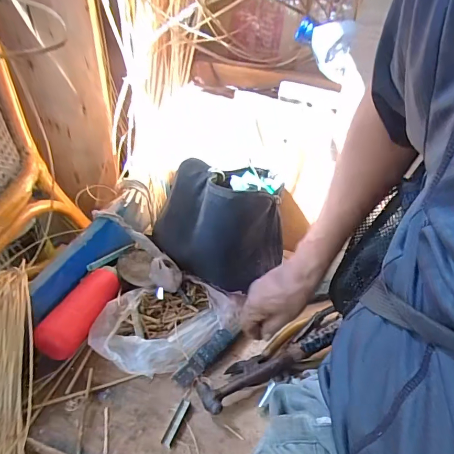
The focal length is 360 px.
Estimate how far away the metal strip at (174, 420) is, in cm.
43.2
